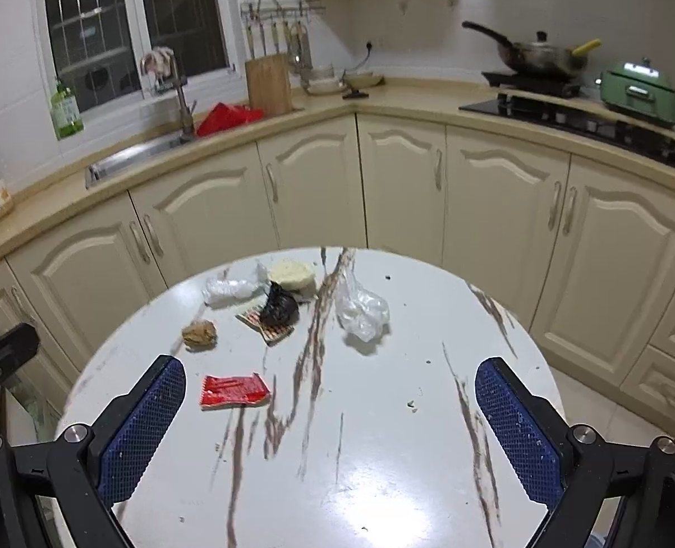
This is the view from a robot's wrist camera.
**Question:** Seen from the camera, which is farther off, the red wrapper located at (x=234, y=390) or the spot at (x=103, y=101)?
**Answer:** the spot at (x=103, y=101)

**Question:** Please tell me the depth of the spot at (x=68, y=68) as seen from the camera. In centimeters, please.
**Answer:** 96 centimetres

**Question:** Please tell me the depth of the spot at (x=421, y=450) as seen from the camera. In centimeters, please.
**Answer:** 27 centimetres

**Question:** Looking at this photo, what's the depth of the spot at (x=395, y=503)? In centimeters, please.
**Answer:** 23 centimetres

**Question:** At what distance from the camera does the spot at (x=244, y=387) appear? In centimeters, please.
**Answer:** 33 centimetres

